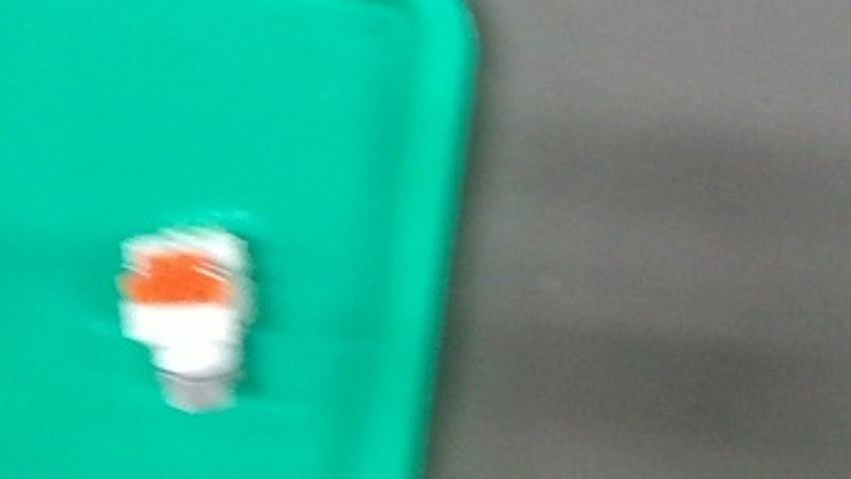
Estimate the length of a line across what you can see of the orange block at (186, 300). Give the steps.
Physical span ≈ 6.6 cm
Endpoints: (186, 232), (186, 408)
Span in the image = 408 − 232 = 176 px
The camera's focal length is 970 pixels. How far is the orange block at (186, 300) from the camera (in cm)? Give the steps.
Distance from the camera = focal length × physical span / span in the image = 970 × 6.6 / 176 = 36.4 cm
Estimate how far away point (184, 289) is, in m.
0.342
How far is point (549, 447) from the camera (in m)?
0.391
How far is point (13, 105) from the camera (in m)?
0.354
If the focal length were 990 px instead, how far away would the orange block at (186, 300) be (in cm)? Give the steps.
Distance from the camera = focal length × physical span / span in the image = 990 × 6.6 / 176 = 37.1 cm
